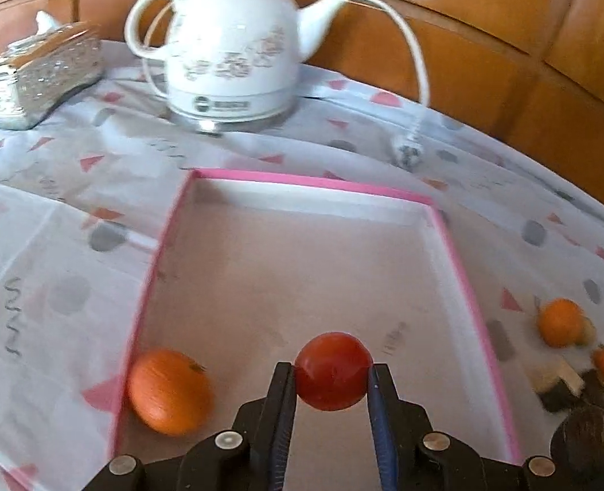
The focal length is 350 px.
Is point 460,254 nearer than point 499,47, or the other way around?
point 460,254

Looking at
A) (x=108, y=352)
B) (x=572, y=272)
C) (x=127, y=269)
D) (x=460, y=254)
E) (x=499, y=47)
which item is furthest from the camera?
(x=499, y=47)

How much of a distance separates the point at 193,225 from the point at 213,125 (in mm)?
153

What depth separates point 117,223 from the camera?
238 millimetres

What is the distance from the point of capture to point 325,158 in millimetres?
315

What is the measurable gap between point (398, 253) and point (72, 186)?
284 mm

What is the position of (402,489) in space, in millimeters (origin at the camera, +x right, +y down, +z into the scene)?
(21, 52, 60)

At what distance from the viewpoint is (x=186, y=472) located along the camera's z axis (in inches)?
2.55

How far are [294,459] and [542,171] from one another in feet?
1.595

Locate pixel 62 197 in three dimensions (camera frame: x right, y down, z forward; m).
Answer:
(-0.205, -0.046, 0.251)

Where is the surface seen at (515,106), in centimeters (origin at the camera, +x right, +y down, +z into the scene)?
(28.4, -19.9, 39.1)

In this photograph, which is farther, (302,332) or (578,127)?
(578,127)

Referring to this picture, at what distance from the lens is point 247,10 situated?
0.275 meters

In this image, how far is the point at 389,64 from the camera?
41.7cm

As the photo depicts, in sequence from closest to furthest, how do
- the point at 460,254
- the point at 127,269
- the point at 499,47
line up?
the point at 127,269, the point at 460,254, the point at 499,47

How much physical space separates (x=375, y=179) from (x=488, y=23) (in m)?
0.282

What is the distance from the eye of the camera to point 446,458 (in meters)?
0.065

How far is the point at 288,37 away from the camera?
306mm

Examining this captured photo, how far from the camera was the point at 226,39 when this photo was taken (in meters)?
0.283

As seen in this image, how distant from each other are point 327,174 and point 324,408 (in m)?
0.227

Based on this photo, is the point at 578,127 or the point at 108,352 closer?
the point at 108,352

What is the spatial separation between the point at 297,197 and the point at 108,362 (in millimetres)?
173

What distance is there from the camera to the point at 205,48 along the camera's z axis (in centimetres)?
28.7
